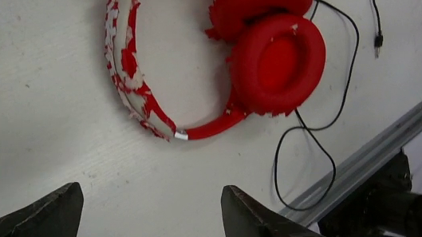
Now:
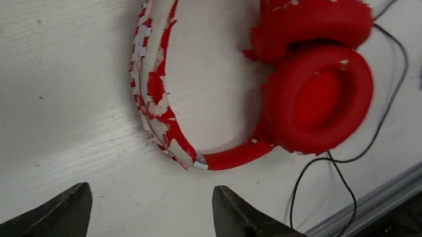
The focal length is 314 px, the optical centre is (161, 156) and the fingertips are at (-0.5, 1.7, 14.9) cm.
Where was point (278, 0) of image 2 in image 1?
out of view
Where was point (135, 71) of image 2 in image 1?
[109, 53]
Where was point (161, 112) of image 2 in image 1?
[137, 86]
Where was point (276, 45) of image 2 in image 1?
[232, 19]
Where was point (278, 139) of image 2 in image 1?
[249, 106]
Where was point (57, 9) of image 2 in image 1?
[33, 6]
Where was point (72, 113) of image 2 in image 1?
[57, 99]
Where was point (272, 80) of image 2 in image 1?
[234, 52]
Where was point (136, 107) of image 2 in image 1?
[115, 87]
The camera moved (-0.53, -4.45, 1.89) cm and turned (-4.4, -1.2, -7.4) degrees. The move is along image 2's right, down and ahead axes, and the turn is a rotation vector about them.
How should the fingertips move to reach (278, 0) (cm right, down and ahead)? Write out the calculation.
In image 1: out of view, so can't triangulate
Depth ≈ 22.2 cm
Right of the camera = (x - centre x) × depth / focal length = (278 - 161) × 22.2 / 314 = 8.3 cm
Down from the camera = (y - centre y) × depth / focal length = (0 - 156) × 22.2 / 314 = -11.0 cm
Offset = (right, down, depth) - fingertips = (8.3, -11.0, 22.2) - (-0.5, 1.7, 14.9) = (8.8, -12.7, 7.3) cm
Between the fingers? no
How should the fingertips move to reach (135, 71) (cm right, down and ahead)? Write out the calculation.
In image 1: (109, 53)
Lens distortion: small
Corrected for the turn = (109, 53) rotated by (4.4, 1.2, 7.4) degrees = (130, 20)
Parallax in y = 20 - 71 = -51 px
Pixels from centre = 20 - 156 = -136 px
Depth = (focal length × move down - pixels from centre × move ahead) / parallax = (314 × (-4.45) - (-136) × 1.89) / (-51) = (-1397.3 - (-257.04)) / (-51) = -1140.26 / (-51) = 22.4 cm
Right of the camera = (x - centre x) × depth / focal length = (135 - 161) × 22.4 / 314 = -1.9 cm
Down from the camera = (y - centre y) × depth / focal length = (71 - 156) × 22.4 / 314 = -6.1 cm
Offset = (right, down, depth) - fingertips = (-1.9, -6.1, 22.4) - (-0.5, 1.7, 14.9) = (-1.4, -7.8, 7.5) cm
Between the fingers? no
